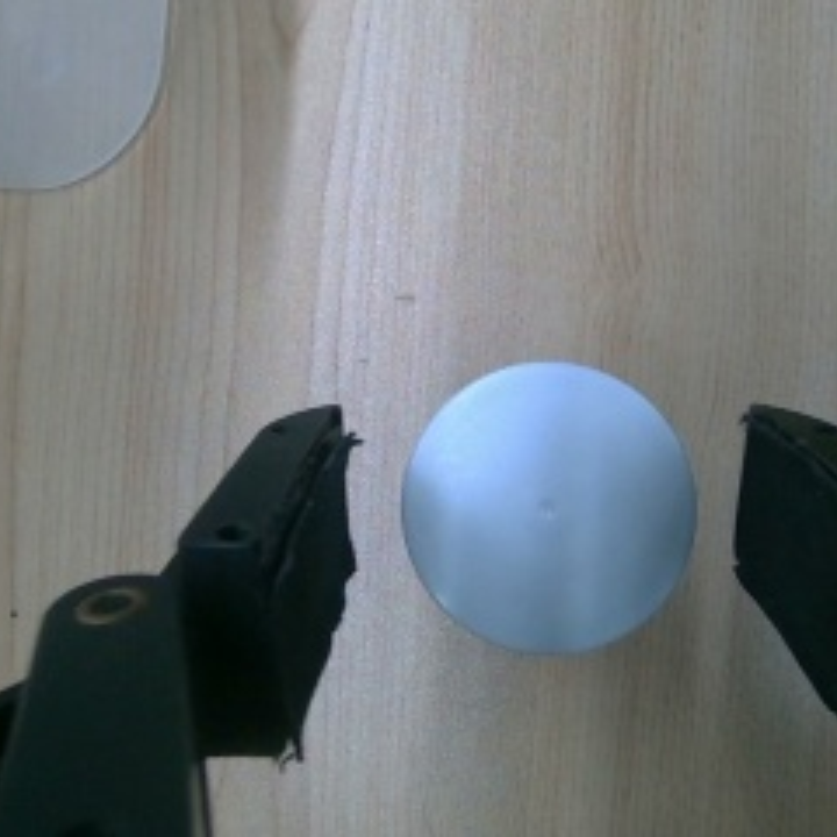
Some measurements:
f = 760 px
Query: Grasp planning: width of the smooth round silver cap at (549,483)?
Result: 4.0cm
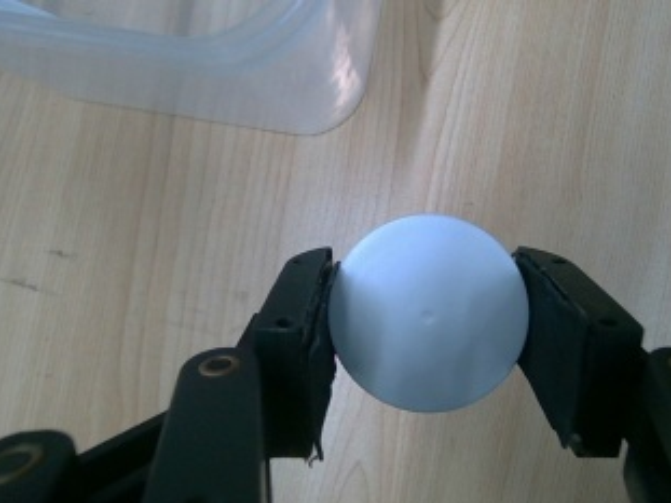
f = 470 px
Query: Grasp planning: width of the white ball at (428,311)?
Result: 3.5cm
